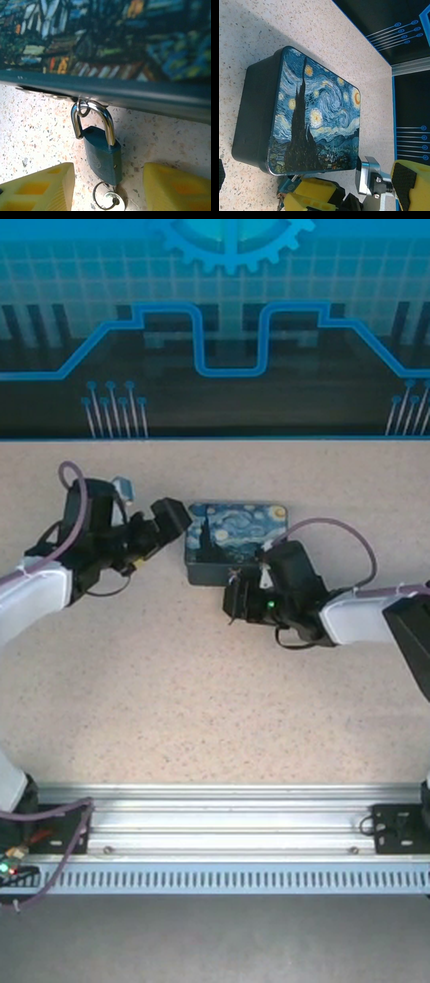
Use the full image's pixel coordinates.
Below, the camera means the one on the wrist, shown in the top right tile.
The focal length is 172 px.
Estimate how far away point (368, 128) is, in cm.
49.0
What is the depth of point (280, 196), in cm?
23.8
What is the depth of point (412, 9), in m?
0.444
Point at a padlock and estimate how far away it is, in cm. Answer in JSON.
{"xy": [286, 187], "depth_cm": 23.1}
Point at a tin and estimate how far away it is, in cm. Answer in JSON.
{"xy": [312, 119], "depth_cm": 19.4}
